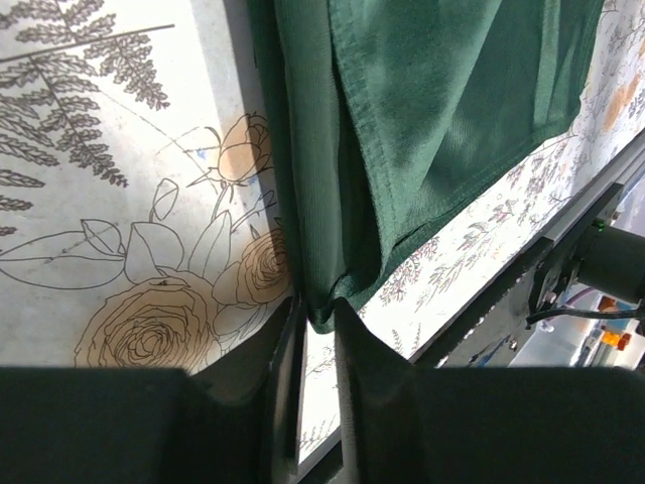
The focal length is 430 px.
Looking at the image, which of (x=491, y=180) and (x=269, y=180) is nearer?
(x=269, y=180)

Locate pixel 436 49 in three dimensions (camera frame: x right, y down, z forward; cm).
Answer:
(3.9, -6.5, 14.7)

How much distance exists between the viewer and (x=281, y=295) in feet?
0.481

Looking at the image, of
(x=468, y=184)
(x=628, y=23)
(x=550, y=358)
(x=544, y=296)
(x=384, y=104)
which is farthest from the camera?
(x=550, y=358)

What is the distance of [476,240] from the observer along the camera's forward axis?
0.252 m

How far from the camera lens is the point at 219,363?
0.087 meters

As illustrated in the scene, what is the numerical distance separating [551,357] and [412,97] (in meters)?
0.550

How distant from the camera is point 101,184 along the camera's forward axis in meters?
0.091

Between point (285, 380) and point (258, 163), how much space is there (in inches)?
2.34

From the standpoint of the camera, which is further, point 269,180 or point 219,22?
point 269,180

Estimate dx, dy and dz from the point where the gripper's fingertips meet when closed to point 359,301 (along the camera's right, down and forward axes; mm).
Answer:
(16, 3, 18)

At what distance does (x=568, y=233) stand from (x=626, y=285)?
70 millimetres

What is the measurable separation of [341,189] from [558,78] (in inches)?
6.83

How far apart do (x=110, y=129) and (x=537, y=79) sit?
0.683 ft

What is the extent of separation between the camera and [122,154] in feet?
0.302

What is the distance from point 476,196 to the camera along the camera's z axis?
0.212 meters

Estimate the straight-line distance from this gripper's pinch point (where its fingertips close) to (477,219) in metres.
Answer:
0.131

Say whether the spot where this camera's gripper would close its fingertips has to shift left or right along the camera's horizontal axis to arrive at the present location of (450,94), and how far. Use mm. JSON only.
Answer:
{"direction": "right", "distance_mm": 50}

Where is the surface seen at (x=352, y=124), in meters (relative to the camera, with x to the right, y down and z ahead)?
(0.009, -0.035, 0.131)

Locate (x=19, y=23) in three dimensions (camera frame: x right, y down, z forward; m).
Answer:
(-0.051, -0.037, 0.072)

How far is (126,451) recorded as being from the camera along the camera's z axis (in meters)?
0.030

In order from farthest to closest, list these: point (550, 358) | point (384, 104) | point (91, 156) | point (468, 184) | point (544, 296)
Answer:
point (550, 358) → point (544, 296) → point (468, 184) → point (384, 104) → point (91, 156)

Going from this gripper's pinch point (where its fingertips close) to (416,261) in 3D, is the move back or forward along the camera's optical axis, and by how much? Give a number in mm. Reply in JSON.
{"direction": "forward", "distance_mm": 59}

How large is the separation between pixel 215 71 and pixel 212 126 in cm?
1.3

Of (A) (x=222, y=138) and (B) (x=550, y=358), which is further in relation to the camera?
(B) (x=550, y=358)

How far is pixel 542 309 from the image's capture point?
1.343ft

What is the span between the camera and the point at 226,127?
107 millimetres
